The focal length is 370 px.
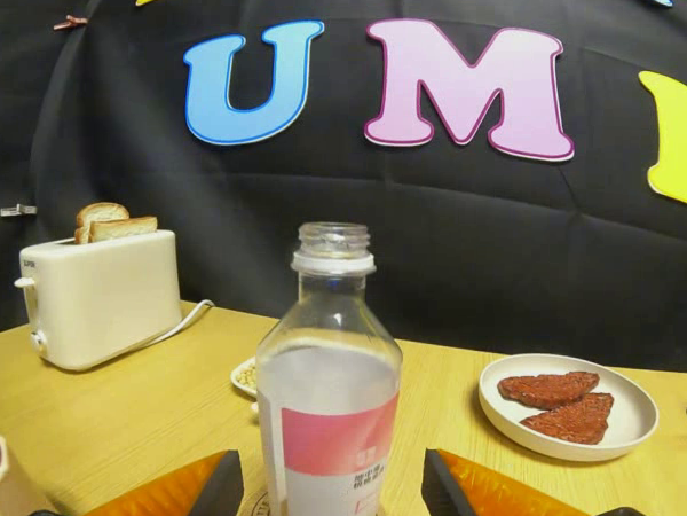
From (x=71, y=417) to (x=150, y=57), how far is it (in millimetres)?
931

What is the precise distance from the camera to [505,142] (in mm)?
541

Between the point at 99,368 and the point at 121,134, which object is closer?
the point at 99,368

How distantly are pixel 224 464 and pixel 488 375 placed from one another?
0.323m

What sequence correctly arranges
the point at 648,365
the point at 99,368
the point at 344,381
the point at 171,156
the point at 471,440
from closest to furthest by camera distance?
the point at 344,381, the point at 471,440, the point at 99,368, the point at 648,365, the point at 171,156

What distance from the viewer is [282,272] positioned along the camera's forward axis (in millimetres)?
691

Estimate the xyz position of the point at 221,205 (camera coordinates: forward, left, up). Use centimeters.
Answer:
(71.3, 24.0, 12.3)

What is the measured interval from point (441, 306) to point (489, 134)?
1.106ft

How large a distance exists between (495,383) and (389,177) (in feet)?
1.319

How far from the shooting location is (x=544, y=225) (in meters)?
0.538

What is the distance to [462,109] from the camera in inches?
21.92

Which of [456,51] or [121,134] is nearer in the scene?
[456,51]

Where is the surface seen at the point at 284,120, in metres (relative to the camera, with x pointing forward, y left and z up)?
(0.652, 0.107, 0.295)

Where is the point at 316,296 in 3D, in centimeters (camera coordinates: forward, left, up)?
(13.1, 0.9, -1.5)

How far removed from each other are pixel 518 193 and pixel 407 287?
10.13 inches

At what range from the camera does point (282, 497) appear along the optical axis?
130mm

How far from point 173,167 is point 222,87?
224mm

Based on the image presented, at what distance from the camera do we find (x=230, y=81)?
67.7 cm

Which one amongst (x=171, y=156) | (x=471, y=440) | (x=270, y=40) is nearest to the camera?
(x=471, y=440)

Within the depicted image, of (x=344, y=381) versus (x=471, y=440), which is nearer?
(x=344, y=381)

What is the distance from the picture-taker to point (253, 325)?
0.573 metres

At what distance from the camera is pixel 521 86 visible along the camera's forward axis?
20.43 inches

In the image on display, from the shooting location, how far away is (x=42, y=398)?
29.2cm
